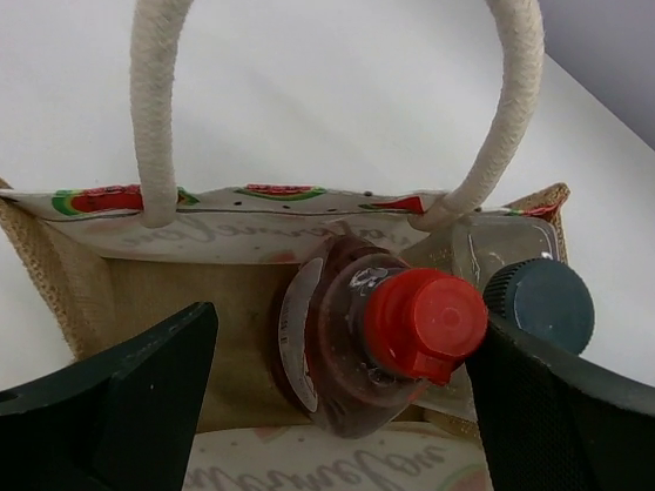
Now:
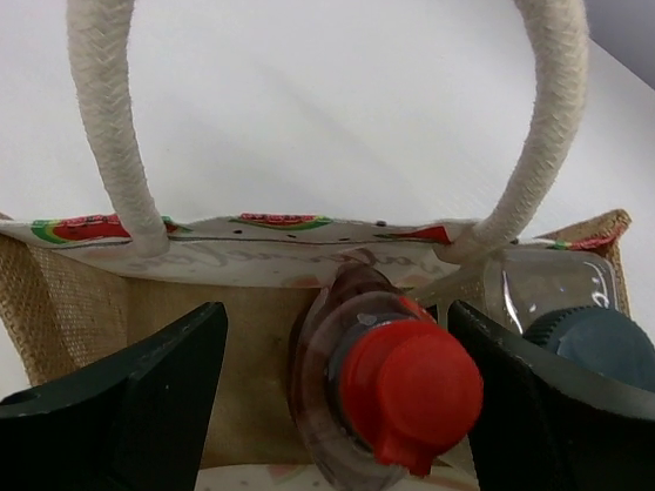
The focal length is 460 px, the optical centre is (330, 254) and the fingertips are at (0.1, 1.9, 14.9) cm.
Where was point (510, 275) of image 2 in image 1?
[474, 238]
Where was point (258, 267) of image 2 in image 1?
[242, 242]
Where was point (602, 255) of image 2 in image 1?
[548, 220]
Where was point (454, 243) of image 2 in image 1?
[427, 212]
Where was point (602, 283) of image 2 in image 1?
[548, 243]
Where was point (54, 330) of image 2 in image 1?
[71, 295]
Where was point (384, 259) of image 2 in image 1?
[358, 232]
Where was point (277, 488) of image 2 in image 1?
[265, 445]
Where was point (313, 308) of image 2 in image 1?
[298, 279]
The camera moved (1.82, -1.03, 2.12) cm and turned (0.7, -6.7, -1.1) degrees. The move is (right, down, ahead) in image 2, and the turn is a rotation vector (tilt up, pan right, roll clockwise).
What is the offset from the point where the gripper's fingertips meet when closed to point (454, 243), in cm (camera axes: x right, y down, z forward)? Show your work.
In image 1: (427, 212)
Lens distortion: small
With the camera's turn undone = (427, 212) rotated by (-0.7, 6.7, 1.1) degrees = (486, 219)
Parallax in x = 486 - 454 = 32 px
Pixels from centre = 486 - 330 = 156 px
Depth = (focal length * move right - pixels from centre * move ahead) / parallax = (460 * 1.82 - 156 * 2.12) / 32 = (837.2 - 330.72) / 32 = 506.48 / 32 = 15.8 cm
Right of the camera = (x - centre x) * depth / focal length = (454 - 330) * 15.8 / 460 = 4.3 cm
Down from the camera = (y - centre y) * depth / focal length = (243 - 254) * 15.8 / 460 = -0.4 cm
Offset = (right, down, depth) - fingertips = (4.3, -0.4, 15.8) - (0.1, 1.9, 14.9) = (4.2, -2.3, 0.9) cm
Between the fingers? no
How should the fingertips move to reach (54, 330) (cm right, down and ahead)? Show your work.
In image 1: (71, 295)
Lens distortion: small
With the camera's turn undone = (71, 295) rotated by (-0.7, 6.7, 1.1) degrees = (137, 294)
Parallax in x = 137 - 54 = 83 px
Pixels from centre = 137 - 330 = -193 px
Depth = (focal length * move right - pixels from centre * move ahead) / parallax = (460 * 1.82 - (-193) * 2.12) / 83 = (837.2 - (-409.16)) / 83 = 1246.36 / 83 = 15.0 cm
Right of the camera = (x - centre x) * depth / focal length = (54 - 330) * 15.0 / 460 = -9.0 cm
Down from the camera = (y - centre y) * depth / focal length = (330 - 254) * 15.0 / 460 = 2.5 cm
Offset = (right, down, depth) - fingertips = (-9.0, 2.5, 15.0) - (0.1, 1.9, 14.9) = (-9.1, 0.6, 0.1) cm
Between the fingers? no
